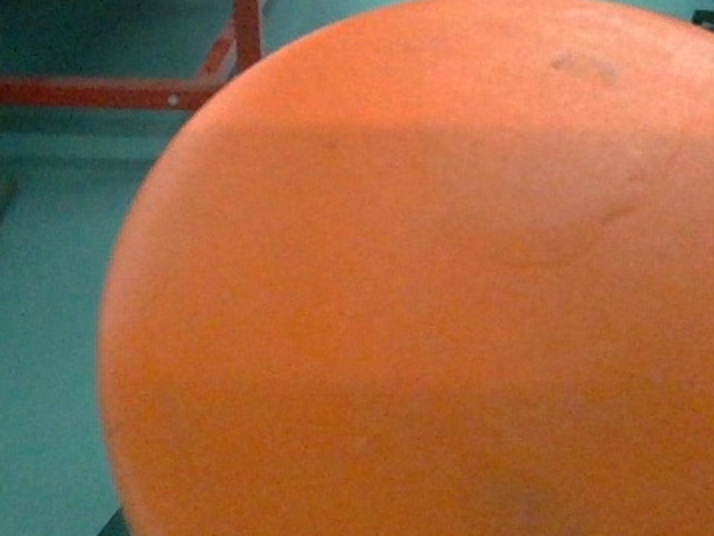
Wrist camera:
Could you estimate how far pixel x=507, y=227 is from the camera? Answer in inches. About 2.8 inches.
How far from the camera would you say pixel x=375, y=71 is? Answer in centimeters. That's 8.4 centimeters.
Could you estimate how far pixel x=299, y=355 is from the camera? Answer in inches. 2.6 inches.
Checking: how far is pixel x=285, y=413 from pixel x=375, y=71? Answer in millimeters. About 38 millimeters apart.
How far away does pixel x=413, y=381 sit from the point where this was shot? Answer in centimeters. Somewhere near 6.4 centimeters.
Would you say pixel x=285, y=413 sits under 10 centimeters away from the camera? yes
